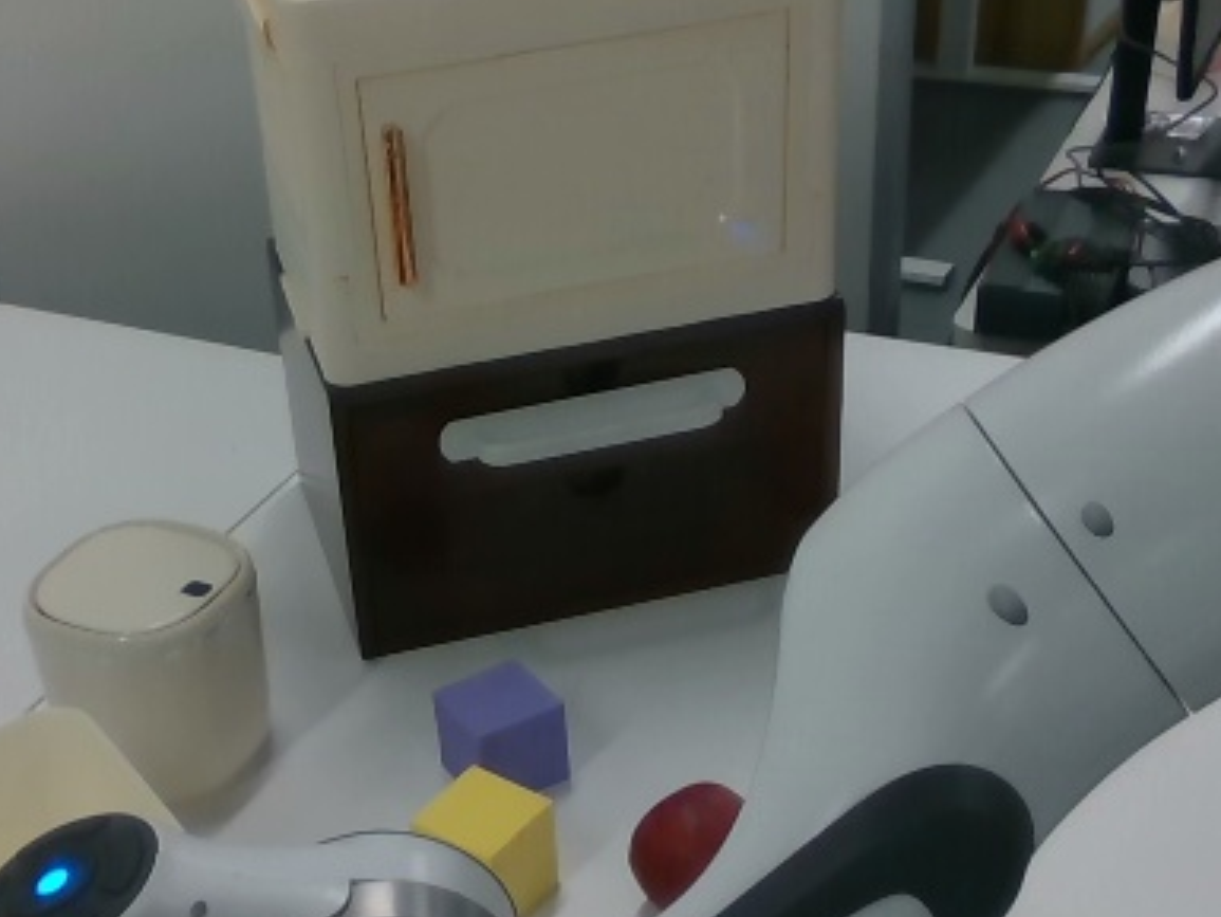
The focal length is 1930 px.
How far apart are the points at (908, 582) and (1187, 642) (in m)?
0.074
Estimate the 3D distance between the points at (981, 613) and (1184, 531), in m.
0.055
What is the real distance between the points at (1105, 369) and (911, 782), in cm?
12.5
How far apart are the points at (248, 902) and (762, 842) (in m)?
0.170
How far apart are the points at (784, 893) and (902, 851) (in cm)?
3.2
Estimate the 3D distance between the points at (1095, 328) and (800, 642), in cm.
12.0
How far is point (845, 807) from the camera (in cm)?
50.3
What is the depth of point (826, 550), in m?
0.552
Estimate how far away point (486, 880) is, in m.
0.634
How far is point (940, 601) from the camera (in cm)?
51.6
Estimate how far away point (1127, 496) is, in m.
0.506
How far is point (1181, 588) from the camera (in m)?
0.506
